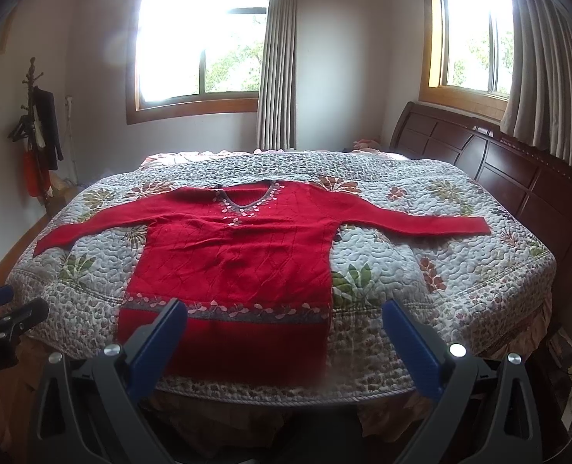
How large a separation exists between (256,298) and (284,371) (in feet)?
0.443

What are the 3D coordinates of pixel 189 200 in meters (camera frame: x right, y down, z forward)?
(-0.277, -0.090, 0.637)

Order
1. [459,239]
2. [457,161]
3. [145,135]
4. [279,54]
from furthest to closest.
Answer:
1. [145,135]
2. [279,54]
3. [457,161]
4. [459,239]

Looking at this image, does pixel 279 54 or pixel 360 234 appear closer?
pixel 360 234

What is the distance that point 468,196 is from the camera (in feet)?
2.021

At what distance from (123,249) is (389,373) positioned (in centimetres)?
62.1

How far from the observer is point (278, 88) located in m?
1.845

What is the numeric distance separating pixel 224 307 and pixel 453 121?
5.459 feet

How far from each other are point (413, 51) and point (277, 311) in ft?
7.716

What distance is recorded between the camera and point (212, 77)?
191.4 centimetres

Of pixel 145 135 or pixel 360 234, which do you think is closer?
pixel 360 234

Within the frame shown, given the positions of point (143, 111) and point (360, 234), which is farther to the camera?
point (143, 111)

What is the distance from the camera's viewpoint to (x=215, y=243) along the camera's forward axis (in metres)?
0.494

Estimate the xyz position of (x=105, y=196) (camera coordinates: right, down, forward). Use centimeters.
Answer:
(-64.7, -13.0, 66.3)

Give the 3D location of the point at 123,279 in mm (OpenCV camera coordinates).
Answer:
(-351, 101, 418)

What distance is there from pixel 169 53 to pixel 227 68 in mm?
652

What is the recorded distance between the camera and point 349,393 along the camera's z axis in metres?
0.328

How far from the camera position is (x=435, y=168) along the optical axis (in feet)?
2.505

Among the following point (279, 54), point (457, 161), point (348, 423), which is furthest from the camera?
point (279, 54)

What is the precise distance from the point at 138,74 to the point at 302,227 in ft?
8.178

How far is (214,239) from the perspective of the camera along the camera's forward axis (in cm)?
49.8

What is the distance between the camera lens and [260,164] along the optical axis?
0.810 metres

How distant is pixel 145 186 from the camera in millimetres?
714
